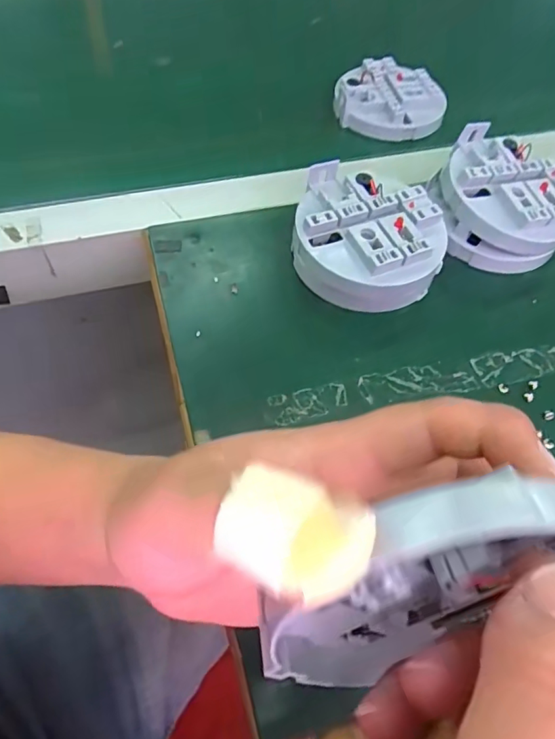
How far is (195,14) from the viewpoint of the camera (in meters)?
0.737

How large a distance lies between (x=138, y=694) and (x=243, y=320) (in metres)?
0.321

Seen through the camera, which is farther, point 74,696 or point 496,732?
point 74,696

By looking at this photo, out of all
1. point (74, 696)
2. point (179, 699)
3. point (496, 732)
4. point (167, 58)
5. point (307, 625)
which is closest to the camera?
point (496, 732)

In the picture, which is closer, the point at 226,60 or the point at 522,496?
the point at 522,496

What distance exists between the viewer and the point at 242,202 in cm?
39.4

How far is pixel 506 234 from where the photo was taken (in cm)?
36.6

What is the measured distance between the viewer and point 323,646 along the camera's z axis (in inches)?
6.77

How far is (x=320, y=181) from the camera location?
367mm

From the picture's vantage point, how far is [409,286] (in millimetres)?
343

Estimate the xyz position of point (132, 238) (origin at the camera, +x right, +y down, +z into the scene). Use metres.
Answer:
(-0.110, -0.099, 0.385)

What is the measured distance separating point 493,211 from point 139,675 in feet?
1.390

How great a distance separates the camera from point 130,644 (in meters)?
0.371

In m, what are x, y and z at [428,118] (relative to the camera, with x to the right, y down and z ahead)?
(0.137, -0.228, 0.462)

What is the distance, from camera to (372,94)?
476mm

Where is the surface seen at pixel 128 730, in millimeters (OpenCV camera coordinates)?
(-104, 254, 358)

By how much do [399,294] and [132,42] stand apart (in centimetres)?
65.2

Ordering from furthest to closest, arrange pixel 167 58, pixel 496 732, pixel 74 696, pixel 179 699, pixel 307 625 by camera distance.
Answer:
pixel 167 58
pixel 179 699
pixel 74 696
pixel 307 625
pixel 496 732

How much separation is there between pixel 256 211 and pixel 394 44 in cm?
72.2

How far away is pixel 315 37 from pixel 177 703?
3.130 ft

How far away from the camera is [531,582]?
111 mm

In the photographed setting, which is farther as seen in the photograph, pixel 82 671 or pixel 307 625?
pixel 82 671

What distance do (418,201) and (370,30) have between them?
2.318 ft
